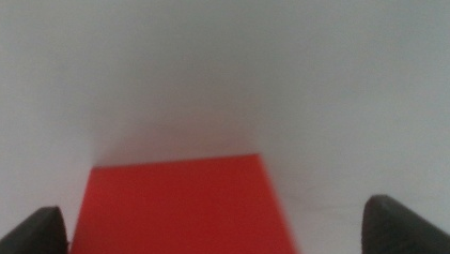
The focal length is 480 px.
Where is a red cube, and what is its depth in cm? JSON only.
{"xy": [181, 244], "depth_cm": 11.1}
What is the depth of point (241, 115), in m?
0.14
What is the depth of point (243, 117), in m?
0.14
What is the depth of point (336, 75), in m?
0.14
